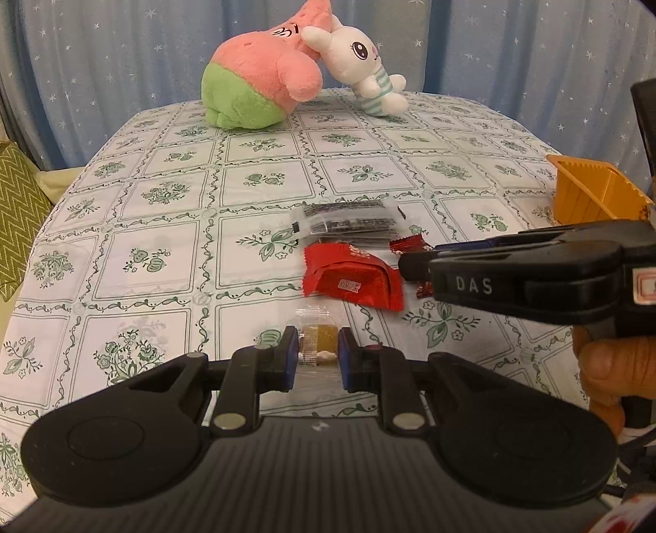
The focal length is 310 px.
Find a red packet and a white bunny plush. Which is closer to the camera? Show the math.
Red packet: at (340, 271), depth ≈ 18.2 cm
White bunny plush: at (349, 54), depth ≈ 34.4 cm
Comparison: 18.2 < 34.4
Closer: red packet
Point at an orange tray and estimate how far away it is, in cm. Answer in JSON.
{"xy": [579, 185], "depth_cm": 21.0}
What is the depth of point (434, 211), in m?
0.263
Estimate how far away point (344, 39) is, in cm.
34.0
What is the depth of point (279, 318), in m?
0.182
